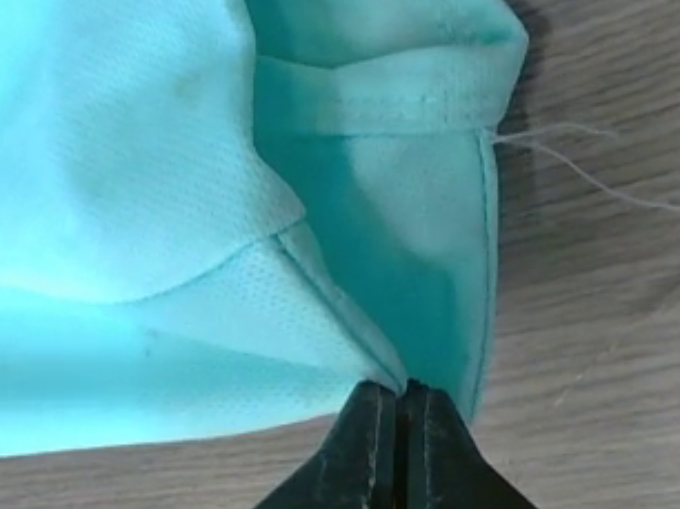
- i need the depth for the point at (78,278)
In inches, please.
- 7.3 in
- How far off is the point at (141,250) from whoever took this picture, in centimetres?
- 17.3 cm
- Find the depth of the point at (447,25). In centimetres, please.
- 16.7 cm
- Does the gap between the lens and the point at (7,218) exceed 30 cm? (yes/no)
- no
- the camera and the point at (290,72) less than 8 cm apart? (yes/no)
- no
